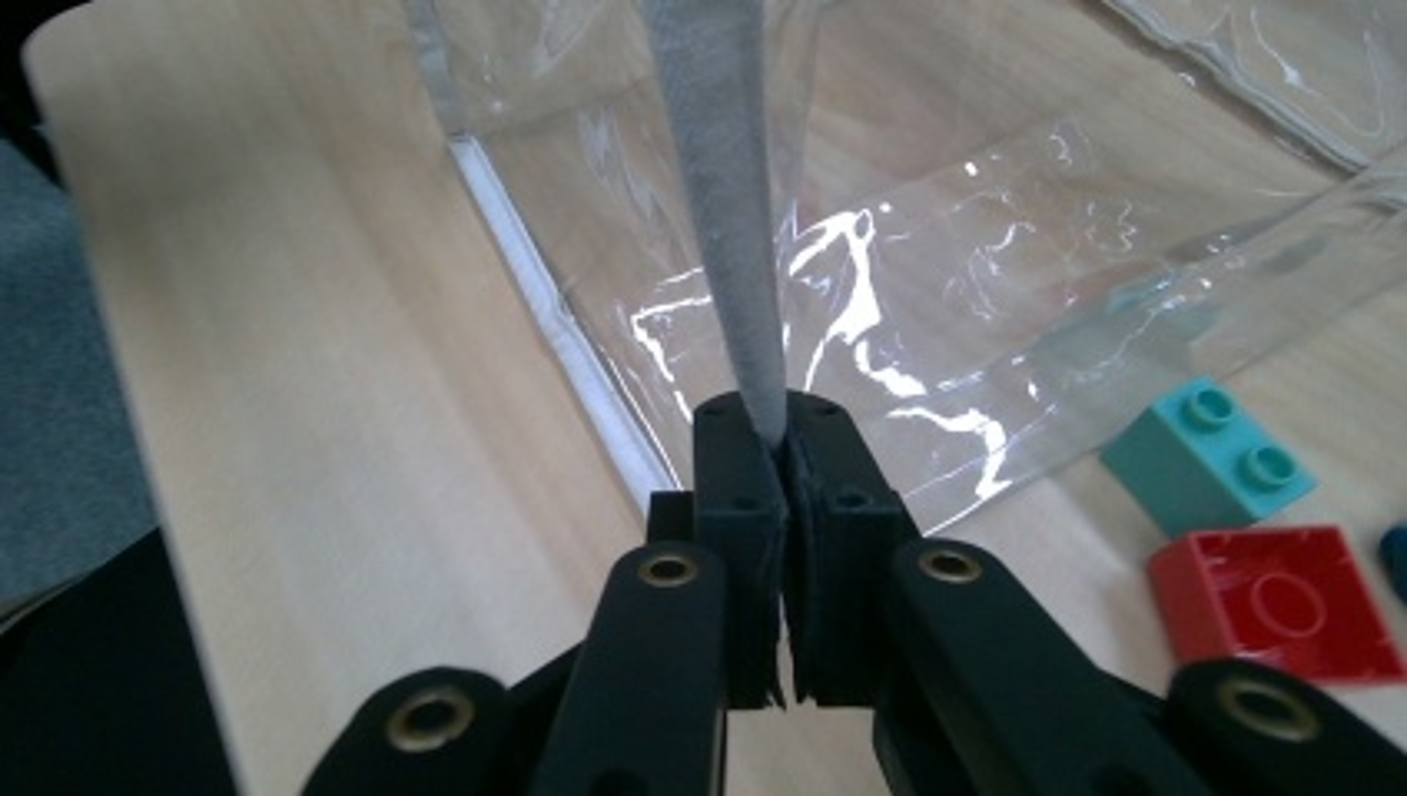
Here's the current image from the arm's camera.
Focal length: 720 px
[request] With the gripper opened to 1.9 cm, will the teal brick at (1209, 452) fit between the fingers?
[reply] no
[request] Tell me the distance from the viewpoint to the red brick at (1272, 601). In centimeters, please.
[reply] ~15.9 cm
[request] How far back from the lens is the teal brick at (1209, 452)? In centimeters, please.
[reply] ~16.1 cm
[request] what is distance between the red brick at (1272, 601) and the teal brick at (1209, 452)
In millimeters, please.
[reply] ~35 mm
